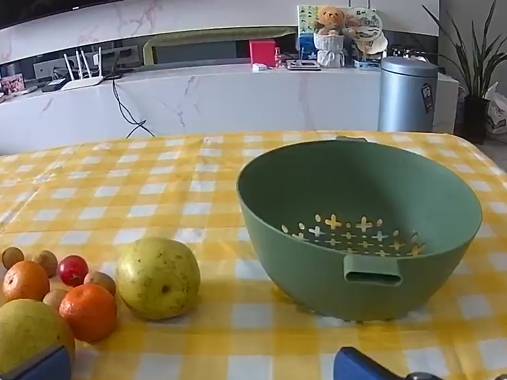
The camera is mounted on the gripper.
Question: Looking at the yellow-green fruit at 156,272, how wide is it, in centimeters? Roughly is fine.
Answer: roughly 6cm

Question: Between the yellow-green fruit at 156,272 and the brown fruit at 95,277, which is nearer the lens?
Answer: the yellow-green fruit

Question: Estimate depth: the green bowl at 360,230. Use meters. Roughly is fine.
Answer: roughly 0.39m

